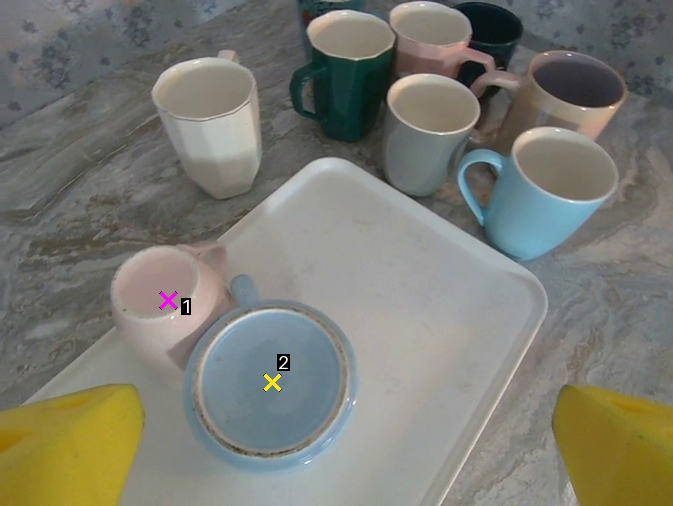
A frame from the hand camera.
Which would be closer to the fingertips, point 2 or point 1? point 2
